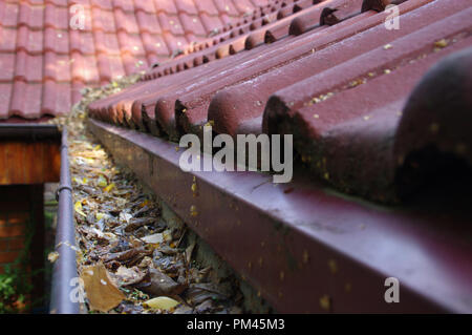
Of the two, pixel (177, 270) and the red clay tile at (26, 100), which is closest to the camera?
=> pixel (177, 270)
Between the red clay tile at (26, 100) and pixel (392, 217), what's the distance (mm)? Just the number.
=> 4430
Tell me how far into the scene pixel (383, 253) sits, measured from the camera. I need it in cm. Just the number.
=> 98.1
